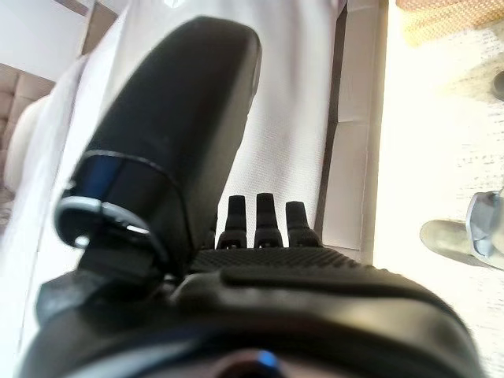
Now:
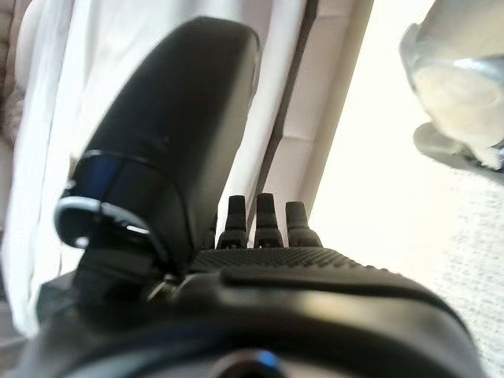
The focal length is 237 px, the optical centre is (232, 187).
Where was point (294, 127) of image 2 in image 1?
[335, 233]
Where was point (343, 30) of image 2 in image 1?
[366, 133]
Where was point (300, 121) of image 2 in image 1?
[341, 226]
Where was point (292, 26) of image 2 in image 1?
[317, 136]
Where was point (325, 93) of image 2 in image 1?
[361, 194]
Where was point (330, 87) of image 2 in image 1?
[365, 188]
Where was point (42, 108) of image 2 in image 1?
[34, 212]
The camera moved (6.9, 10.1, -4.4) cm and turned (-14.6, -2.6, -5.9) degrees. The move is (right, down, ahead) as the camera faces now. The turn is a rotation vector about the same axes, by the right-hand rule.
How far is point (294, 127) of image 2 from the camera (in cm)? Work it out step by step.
In image 1: (335, 233)
Lens distortion: small
Corrected for the turn = (335, 233) rotated by (14.6, 2.6, 5.9) degrees = (343, 183)
Shift in y = 183 - 127 = 56 px
Pixels from centre = 183 - 187 = -4 px
Depth = (focal length * move down - pixels from centre * move ahead) / shift = (237 * 10.1 - (-4) * (-4.4)) / 56 = (2393.7 - 17.6) / 56 = 2376.1 / 56 = 42.4 cm
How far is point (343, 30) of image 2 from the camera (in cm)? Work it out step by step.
In image 1: (366, 133)
Lens distortion: small
Corrected for the turn = (366, 133) rotated by (14.6, 2.6, 5.9) degrees = (403, 79)
Shift in x = 403 - 343 = 60 px
Pixels from centre = 403 - 232 = 171 px
Depth = (focal length * move right - pixels from centre * move ahead) / shift = (237 * 6.9 - 171 * (-4.4)) / 60 = (1635.3 - (-752.4)) / 60 = 2387.7 / 60 = 39.8 cm
